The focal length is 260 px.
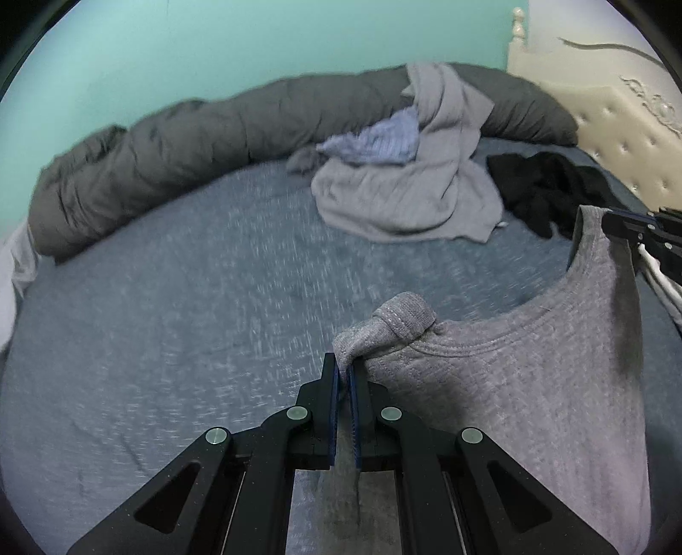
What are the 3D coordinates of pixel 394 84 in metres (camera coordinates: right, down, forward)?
(0.126, -0.500, 0.480)

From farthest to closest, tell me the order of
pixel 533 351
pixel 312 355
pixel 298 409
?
pixel 312 355, pixel 533 351, pixel 298 409

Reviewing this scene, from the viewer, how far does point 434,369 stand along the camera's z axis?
0.384 ft

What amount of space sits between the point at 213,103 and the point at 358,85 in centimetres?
34.9

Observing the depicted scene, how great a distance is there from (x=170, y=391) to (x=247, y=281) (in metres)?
0.171

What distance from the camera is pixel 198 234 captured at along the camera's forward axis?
38.8cm

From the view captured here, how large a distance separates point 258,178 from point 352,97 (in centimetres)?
27.8

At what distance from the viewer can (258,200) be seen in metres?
0.429

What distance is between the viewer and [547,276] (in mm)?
311

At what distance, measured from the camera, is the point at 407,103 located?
1.537 ft

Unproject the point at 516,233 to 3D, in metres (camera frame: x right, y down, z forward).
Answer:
(0.293, -0.098, 0.365)

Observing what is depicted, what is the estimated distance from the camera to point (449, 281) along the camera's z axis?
1.032 feet

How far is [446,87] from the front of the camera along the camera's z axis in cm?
44.4

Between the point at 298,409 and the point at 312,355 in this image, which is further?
the point at 312,355

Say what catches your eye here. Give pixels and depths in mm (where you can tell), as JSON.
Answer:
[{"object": "blue bed sheet", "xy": [171, 299], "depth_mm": 314}, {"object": "cream tufted headboard", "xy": [618, 141]}]

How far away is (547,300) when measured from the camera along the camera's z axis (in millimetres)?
145

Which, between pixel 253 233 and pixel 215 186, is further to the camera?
pixel 215 186

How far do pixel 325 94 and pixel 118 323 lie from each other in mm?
598
